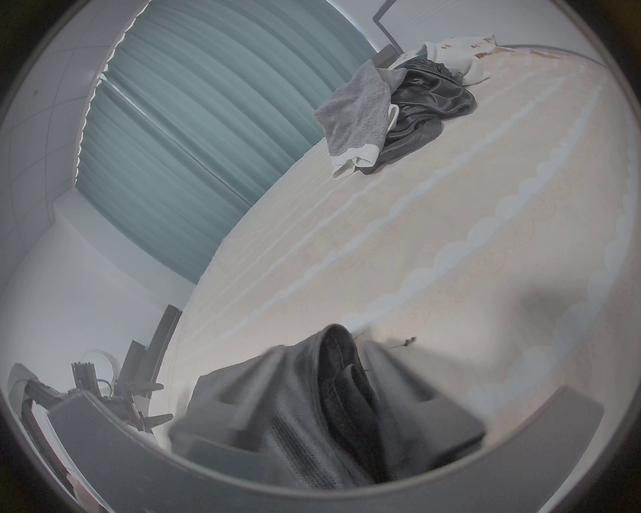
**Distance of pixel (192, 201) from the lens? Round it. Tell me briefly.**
Maybe 5 feet.

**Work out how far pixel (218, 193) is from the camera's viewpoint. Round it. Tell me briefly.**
I'd estimate 5 feet.

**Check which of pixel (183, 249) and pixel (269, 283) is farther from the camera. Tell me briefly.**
I think pixel (183, 249).

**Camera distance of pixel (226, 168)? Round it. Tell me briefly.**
Around 4 feet.

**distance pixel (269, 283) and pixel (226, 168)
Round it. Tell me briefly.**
Around 5 feet, point to point.

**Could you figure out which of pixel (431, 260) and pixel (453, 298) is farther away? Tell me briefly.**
Pixel (431, 260) is the more distant one.

